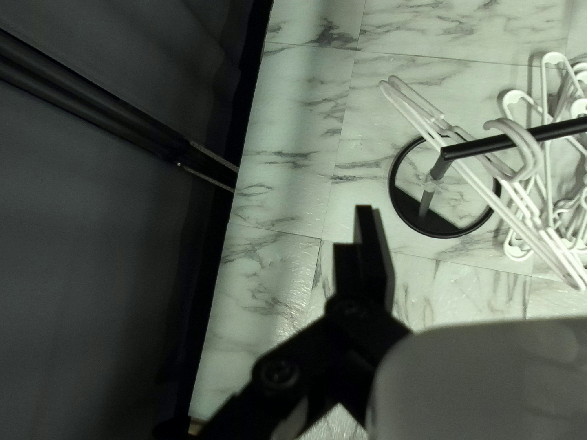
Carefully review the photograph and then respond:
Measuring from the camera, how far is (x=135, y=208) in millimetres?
690

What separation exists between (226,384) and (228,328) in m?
0.09

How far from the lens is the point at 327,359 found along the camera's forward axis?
0.10 m

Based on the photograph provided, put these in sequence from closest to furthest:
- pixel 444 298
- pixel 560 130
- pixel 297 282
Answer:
pixel 560 130
pixel 444 298
pixel 297 282

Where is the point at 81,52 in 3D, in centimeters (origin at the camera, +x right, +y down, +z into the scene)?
(-24.5, -19.4, 54.1)

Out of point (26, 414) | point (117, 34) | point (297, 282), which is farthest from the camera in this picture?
point (297, 282)

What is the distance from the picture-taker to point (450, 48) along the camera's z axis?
26.91 inches

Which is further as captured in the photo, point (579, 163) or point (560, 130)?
point (579, 163)

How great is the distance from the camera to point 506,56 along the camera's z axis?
0.66m

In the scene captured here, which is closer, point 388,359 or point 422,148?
point 388,359

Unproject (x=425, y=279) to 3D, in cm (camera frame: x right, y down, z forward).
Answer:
(19.4, 8.8, 64.6)

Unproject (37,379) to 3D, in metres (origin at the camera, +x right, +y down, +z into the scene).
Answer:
(-0.306, 0.191, 0.551)

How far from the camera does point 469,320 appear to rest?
622mm

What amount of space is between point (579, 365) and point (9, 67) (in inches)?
21.04

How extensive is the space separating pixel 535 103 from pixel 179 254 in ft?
2.08

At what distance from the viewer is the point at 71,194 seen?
569 mm

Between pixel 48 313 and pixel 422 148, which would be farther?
pixel 422 148

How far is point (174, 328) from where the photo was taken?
832mm

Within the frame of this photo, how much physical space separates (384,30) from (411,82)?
0.10 m

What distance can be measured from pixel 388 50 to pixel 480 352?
70.6cm

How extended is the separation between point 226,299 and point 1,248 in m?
0.32

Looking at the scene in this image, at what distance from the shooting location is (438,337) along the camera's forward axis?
79 mm

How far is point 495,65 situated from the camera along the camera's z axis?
0.66 m
